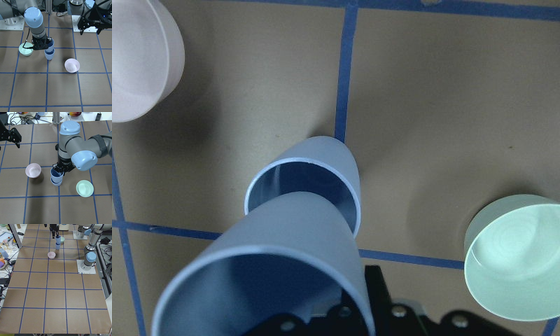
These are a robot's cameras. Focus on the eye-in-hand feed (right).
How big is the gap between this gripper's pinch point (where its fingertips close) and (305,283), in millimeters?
47

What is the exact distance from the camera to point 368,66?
276 millimetres

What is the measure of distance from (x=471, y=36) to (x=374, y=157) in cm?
12.9

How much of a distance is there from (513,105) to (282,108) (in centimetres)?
20.1

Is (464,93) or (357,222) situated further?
(464,93)

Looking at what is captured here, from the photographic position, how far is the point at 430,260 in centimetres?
33.5

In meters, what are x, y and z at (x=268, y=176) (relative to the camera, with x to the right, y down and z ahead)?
(-0.052, 0.008, 0.239)

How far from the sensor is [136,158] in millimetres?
330

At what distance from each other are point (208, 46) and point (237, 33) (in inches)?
1.17

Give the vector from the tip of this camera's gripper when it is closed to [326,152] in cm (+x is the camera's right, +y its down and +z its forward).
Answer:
(-2.0, -7.0, 6.9)

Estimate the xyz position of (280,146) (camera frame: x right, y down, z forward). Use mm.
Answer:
(-57, -18, 310)

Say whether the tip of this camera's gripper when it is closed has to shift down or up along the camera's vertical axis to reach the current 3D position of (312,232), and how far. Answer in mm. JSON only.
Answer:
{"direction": "up", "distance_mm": 32}

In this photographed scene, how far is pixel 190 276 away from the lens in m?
0.136

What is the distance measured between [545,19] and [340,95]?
0.564 ft

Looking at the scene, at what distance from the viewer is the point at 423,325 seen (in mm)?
108

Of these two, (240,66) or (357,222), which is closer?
(357,222)

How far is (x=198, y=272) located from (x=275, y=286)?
5.8 cm

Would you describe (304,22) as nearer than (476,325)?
No

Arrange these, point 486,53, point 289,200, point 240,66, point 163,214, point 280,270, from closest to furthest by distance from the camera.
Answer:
point 289,200 → point 280,270 → point 486,53 → point 240,66 → point 163,214

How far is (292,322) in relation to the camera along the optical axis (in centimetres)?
10.5

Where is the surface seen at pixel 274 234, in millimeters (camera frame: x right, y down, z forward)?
(-26, 27, 128)

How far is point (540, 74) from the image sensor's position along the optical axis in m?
0.263

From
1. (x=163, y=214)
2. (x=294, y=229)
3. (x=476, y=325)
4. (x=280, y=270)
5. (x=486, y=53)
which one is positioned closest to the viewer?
(x=476, y=325)

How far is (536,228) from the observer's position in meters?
0.308

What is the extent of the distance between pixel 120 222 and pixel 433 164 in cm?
34.5

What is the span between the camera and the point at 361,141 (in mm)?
299

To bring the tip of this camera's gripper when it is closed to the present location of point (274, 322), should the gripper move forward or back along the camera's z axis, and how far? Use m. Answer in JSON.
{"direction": "back", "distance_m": 0.054}
